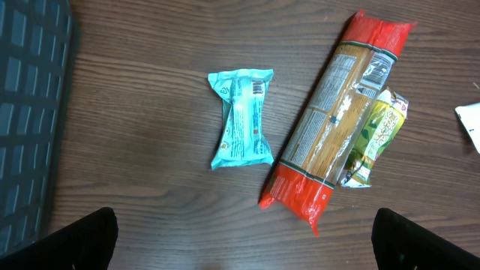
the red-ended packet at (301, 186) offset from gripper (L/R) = 0.074 metres to the right
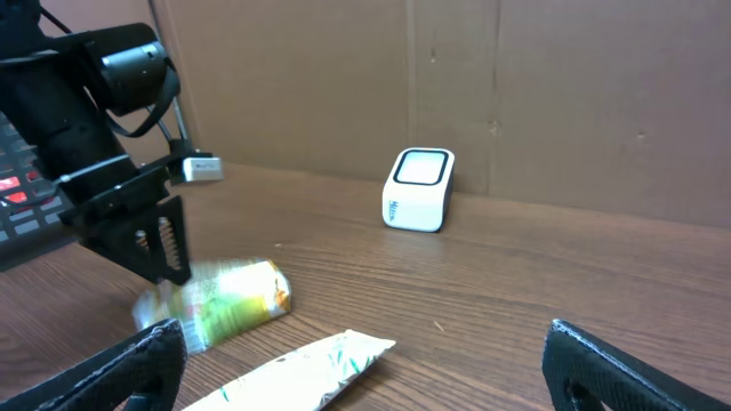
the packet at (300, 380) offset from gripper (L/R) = 0.046 metres to the left
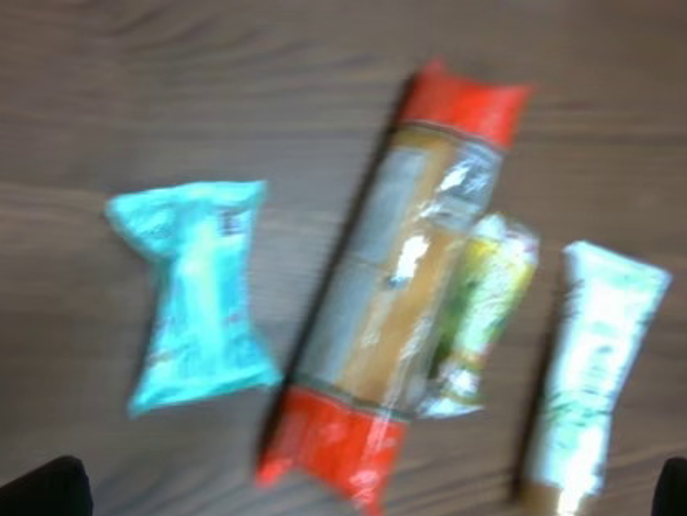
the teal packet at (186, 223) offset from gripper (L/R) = 0.098 metres to the left
